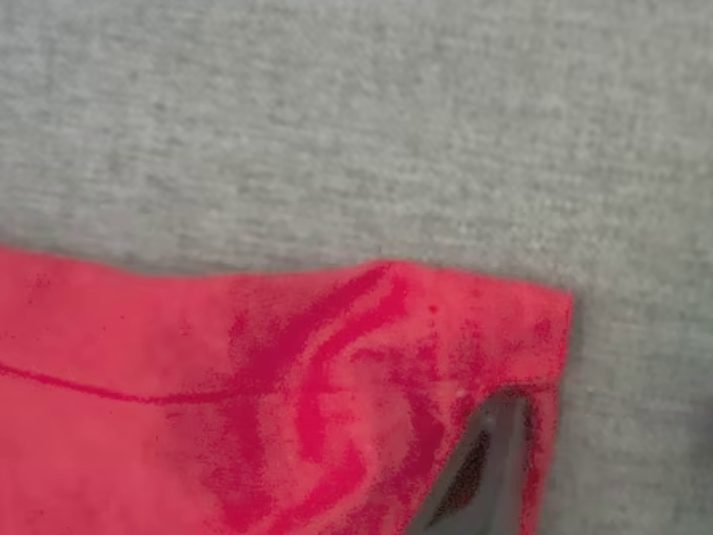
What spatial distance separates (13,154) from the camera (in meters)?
0.132

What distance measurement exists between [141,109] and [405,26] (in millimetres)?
39

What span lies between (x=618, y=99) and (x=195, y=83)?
5.7 cm

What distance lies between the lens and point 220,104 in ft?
0.386

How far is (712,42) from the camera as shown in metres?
0.090

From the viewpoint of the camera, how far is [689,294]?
0.090 metres

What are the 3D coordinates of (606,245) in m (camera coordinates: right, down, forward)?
(0.030, -0.003, 0.095)

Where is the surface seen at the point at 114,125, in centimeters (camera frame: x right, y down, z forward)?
(-3.1, -1.9, 12.5)

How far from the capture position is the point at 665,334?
0.091 m

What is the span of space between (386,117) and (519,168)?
1.9 cm

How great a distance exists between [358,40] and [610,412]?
0.058 meters

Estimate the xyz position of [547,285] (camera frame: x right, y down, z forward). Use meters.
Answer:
(0.023, 0.002, 0.098)

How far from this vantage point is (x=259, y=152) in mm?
114

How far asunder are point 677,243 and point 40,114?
9.1 cm

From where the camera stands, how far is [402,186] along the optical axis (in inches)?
4.18

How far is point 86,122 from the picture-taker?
0.127m

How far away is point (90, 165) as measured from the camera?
0.413 feet

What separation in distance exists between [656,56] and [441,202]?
32mm
